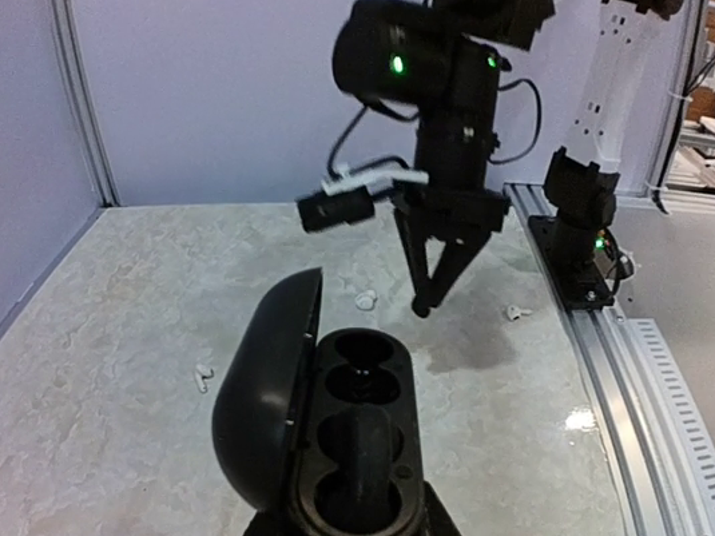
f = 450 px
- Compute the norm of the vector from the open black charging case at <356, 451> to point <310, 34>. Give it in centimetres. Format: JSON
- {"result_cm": 66.3}
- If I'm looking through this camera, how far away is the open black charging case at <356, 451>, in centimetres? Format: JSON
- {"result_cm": 7.3}
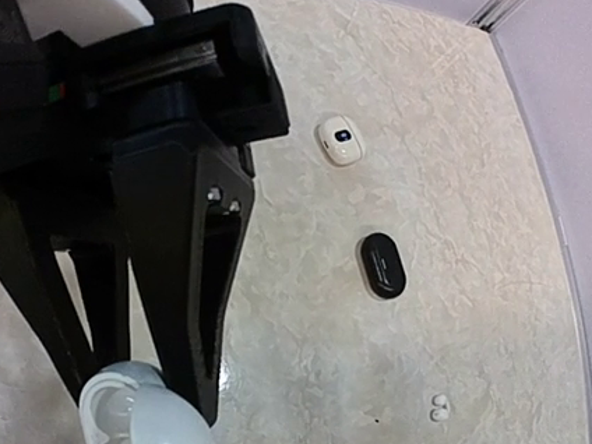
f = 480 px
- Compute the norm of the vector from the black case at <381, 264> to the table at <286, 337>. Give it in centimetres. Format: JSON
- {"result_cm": 11.9}
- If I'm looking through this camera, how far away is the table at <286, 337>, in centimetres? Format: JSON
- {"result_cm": 42.2}
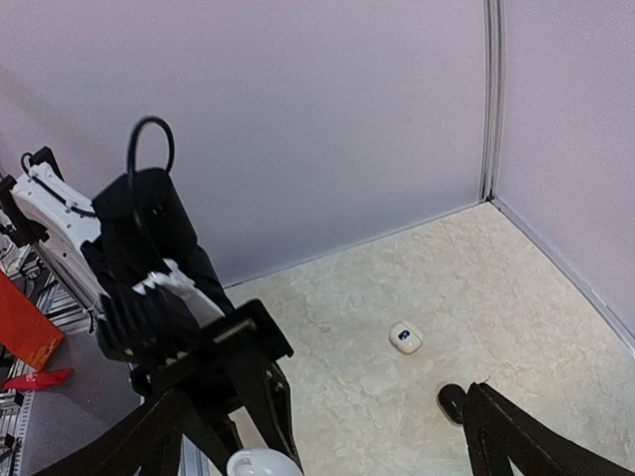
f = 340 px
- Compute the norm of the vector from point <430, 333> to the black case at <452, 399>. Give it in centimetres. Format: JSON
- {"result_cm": 13.3}
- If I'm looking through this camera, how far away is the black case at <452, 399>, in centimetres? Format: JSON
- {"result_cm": 41.4}
